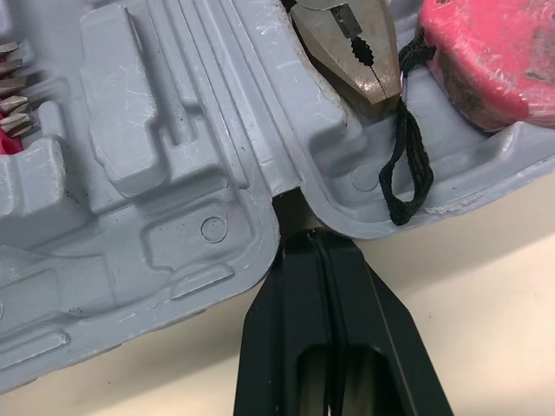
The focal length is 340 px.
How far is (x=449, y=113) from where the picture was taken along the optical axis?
0.10 meters

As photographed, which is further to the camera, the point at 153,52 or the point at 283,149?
the point at 153,52

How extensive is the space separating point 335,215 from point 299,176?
13mm

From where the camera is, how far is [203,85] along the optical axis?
99 millimetres

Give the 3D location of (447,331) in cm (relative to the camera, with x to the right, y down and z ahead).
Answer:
(4.7, 3.5, 9.5)

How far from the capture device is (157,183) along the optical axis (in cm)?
9.9

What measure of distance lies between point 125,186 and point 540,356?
0.12 metres

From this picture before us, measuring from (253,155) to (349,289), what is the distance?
4.2cm

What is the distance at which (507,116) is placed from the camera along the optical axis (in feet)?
0.29

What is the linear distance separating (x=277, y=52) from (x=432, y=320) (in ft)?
0.29

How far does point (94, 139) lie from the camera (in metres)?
0.10

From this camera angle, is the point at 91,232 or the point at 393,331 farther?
the point at 91,232

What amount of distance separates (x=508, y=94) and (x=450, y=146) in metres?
0.02

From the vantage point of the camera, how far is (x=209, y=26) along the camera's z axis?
0.10 m

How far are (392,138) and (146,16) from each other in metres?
0.09

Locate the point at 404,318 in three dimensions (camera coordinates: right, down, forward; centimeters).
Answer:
(2.4, 2.1, 6.4)

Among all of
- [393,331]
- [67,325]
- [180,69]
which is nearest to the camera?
[393,331]

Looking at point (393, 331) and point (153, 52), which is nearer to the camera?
point (393, 331)

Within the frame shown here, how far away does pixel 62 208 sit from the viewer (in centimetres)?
9.6

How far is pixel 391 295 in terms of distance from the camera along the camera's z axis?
0.228 feet

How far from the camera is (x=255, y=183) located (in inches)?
3.41

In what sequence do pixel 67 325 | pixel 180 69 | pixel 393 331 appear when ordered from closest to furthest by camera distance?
pixel 393 331 → pixel 67 325 → pixel 180 69

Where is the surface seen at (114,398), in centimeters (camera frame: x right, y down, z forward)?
(-4.6, 5.3, 9.4)
